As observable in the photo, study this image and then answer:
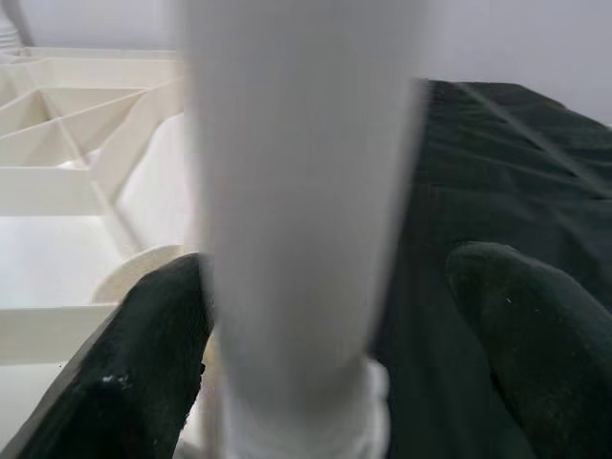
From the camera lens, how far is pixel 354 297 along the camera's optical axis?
69 mm

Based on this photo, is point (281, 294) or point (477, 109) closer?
point (281, 294)

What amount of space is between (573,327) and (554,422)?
1.5 centimetres

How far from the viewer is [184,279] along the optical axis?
0.238ft

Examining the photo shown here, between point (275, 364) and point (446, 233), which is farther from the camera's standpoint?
point (446, 233)

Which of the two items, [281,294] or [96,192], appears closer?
[281,294]

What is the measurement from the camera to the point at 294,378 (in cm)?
7.6

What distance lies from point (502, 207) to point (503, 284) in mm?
237

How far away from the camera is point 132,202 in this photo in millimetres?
250

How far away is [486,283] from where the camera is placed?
0.266 ft

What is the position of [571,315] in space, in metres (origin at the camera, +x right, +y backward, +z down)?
(0.045, -0.063, 0.015)

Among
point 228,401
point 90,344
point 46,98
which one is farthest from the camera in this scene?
point 46,98

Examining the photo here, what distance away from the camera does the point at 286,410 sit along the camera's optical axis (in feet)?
0.268

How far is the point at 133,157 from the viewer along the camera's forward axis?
30.5 cm

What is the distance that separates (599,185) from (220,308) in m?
0.369

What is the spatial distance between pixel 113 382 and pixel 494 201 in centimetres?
30.0

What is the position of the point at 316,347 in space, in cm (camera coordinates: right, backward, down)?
(0.2, -7.3, 2.3)

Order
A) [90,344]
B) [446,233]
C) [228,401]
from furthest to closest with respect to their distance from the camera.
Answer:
1. [446,233]
2. [228,401]
3. [90,344]

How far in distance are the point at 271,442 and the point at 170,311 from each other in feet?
0.142

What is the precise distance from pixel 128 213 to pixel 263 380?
193mm

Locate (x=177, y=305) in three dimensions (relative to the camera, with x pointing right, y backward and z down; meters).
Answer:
(-0.023, -0.069, 0.015)

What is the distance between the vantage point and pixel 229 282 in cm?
7.1

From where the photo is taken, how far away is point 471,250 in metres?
0.092
